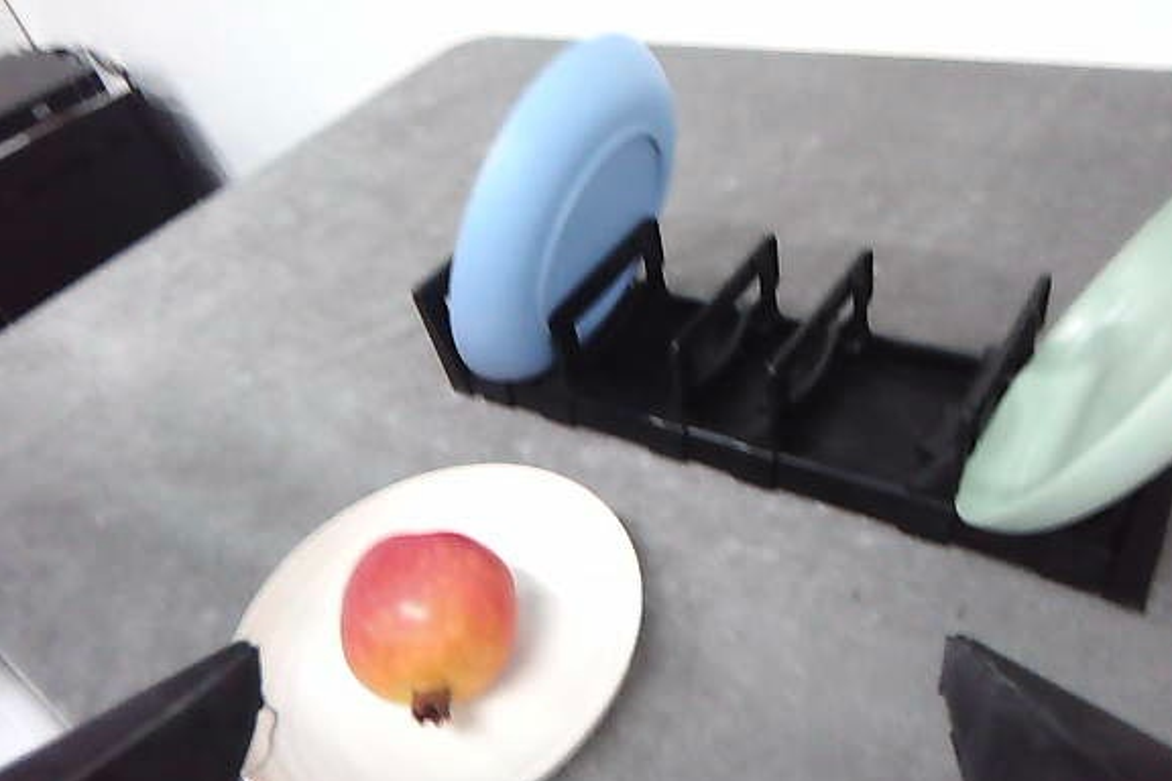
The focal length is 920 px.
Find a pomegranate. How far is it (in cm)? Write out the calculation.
Position in the image: (428, 613)
Opposite edges: (378, 695), (477, 543)
Size in pixels = √((477 - 378)² + (695 - 543)²) = 181 px
True size ≈ 7.6 cm
Depth = focal length × true size / size in pixels = 920 × 7.6 / 181 = 38.6 cm
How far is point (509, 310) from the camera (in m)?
0.47
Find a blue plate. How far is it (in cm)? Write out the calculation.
Position in the image: (580, 155)
Opposite edges: (456, 342), (655, 61)
Size in pixels = √((655 - 456)² + (342 - 61)²) = 344 px
True size ≈ 18.0 cm
Depth = focal length × true size / size in pixels = 920 × 18.0 / 344 = 48.1 cm
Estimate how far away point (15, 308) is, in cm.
156.9
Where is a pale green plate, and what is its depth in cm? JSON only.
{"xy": [1065, 405], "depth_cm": 43.0}
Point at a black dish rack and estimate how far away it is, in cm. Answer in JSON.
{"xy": [825, 409], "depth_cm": 49.6}
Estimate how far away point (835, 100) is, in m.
0.76
